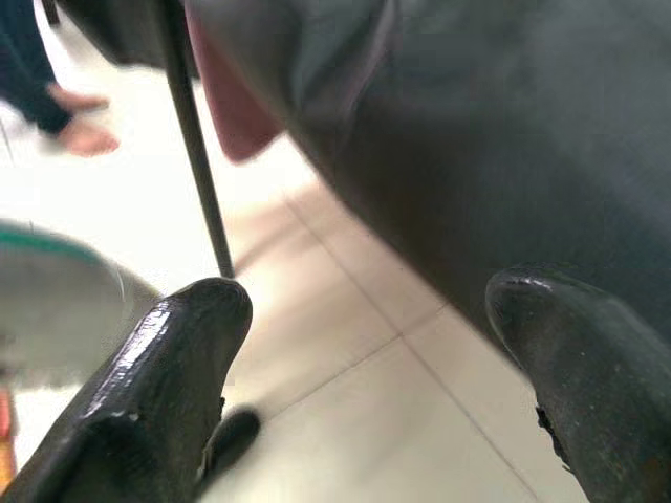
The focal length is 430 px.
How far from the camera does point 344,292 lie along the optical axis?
89.6 centimetres

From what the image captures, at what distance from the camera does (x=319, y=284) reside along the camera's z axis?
0.899 meters

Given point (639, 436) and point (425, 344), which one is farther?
point (425, 344)

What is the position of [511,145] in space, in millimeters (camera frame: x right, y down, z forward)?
(51, -29, 120)

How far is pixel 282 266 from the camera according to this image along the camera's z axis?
91.3 cm

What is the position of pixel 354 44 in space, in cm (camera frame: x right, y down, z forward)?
(0.8, -7.5, 15.8)

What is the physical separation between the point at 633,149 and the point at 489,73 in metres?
0.045

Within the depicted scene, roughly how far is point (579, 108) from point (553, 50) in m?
0.026

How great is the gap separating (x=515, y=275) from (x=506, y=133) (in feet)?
0.156

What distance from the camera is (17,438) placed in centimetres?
69.6

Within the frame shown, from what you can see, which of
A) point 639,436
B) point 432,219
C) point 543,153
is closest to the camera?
point 639,436

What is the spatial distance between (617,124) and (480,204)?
0.040 m

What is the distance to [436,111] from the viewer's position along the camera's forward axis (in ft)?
0.440

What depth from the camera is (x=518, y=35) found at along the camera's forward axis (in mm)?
133

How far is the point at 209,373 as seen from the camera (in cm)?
7.9

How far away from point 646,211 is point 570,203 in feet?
0.053

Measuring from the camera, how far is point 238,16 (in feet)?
0.684

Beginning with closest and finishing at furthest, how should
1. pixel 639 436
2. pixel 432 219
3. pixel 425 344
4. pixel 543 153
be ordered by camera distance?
pixel 639 436 → pixel 543 153 → pixel 432 219 → pixel 425 344

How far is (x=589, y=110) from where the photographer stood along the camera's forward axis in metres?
0.114

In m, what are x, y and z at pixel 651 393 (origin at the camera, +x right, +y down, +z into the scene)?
(0.045, 0.021, 0.060)

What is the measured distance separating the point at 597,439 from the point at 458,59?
0.365ft

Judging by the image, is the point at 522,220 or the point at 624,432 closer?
the point at 624,432
